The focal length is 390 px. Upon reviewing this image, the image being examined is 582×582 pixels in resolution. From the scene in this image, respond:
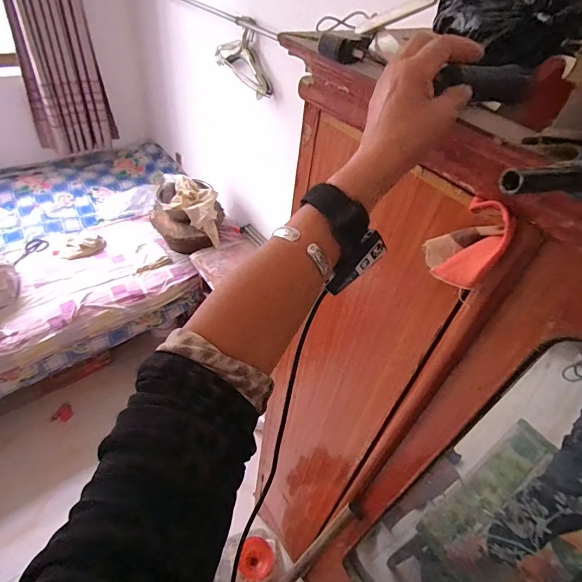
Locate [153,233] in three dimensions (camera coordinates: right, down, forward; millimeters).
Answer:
(-792, -332, 2219)

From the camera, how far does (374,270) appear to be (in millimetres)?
551

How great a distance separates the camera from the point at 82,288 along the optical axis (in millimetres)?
1871

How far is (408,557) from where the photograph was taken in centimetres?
171.8

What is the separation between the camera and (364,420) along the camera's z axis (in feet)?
2.337

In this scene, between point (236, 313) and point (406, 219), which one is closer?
point (236, 313)

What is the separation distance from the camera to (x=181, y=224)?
6.645 ft

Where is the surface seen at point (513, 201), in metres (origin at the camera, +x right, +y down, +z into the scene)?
(0.206, -0.083, 0.363)

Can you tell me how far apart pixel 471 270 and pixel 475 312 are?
7.8cm

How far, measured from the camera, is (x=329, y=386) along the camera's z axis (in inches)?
30.16

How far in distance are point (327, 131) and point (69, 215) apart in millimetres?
2142

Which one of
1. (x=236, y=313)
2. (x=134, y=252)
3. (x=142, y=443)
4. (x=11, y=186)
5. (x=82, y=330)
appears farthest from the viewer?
(x=11, y=186)

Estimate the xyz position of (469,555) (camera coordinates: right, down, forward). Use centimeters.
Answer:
(62.9, 93.2, 138.3)

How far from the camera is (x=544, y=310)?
39.6cm

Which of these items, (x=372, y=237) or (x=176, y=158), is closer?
(x=372, y=237)

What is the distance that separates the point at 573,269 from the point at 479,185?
0.116m

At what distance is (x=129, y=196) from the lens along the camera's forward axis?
2303 mm

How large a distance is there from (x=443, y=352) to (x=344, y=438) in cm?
35.9

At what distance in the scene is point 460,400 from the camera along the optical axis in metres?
0.537

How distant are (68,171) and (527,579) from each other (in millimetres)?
3058

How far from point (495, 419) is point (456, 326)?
5.685 ft

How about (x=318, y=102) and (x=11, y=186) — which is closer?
(x=318, y=102)

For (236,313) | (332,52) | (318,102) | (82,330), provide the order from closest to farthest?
(236,313), (332,52), (318,102), (82,330)
